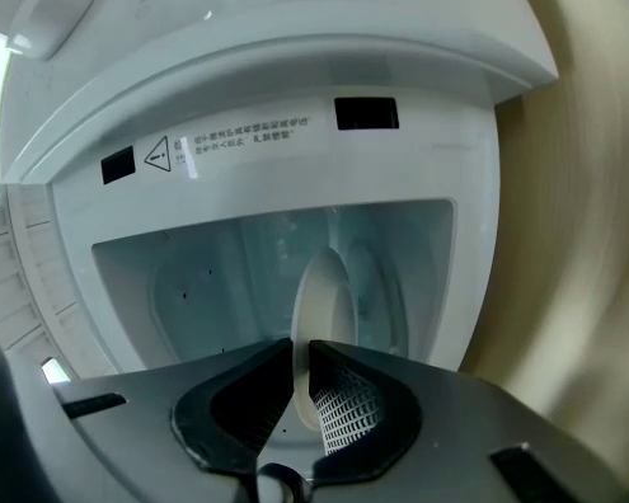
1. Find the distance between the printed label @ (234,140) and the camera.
In this image, the depth of the printed label @ (234,140) is roughly 0.056 meters.
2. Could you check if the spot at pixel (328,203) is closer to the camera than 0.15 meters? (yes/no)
yes
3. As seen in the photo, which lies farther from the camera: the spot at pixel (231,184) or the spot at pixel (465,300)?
Checking the spot at pixel (231,184) against the spot at pixel (465,300), the farther from the camera turns out to be the spot at pixel (465,300).
